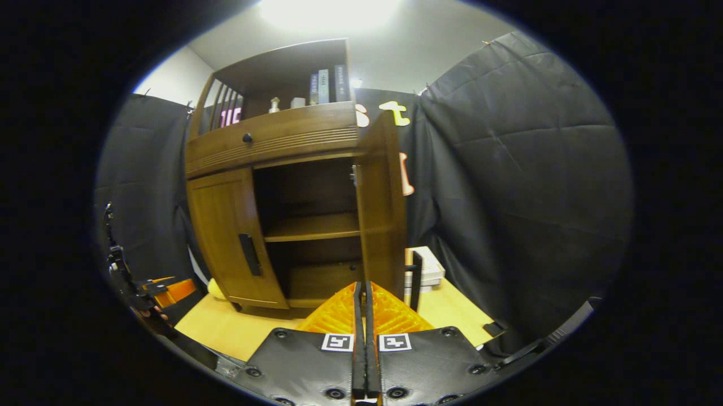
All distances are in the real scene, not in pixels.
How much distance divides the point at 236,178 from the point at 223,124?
56.6 cm

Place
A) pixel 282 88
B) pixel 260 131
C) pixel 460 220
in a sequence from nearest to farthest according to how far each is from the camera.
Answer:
pixel 260 131
pixel 282 88
pixel 460 220

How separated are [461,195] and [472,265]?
45.9 centimetres

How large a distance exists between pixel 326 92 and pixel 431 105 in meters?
0.877

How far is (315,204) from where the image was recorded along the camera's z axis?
76.0cm

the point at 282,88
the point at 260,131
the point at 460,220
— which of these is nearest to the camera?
the point at 260,131

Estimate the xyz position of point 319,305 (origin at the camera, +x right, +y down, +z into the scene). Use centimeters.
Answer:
(-14.6, 37.4, 51.5)

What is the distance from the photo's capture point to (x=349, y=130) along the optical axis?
0.404m

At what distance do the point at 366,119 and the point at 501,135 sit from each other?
0.872 m

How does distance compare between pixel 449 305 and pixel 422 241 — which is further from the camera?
pixel 422 241

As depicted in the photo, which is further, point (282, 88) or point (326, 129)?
point (282, 88)

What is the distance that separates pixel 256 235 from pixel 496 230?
38.53 inches

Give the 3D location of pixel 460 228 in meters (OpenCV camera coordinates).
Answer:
(0.554, 0.137, 0.914)

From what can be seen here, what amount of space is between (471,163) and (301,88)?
3.146 feet

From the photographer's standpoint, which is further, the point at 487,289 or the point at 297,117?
the point at 487,289

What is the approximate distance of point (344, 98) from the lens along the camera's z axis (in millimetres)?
495

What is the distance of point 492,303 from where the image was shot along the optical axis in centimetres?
65.2

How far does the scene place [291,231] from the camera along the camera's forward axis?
0.496 meters

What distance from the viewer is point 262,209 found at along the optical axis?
0.475 meters

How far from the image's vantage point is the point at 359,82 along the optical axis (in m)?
1.124

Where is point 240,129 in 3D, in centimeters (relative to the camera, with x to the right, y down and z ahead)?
(-33.3, -24.0, 36.9)

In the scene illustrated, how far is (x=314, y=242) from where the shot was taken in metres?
0.806

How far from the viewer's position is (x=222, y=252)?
41.9 cm
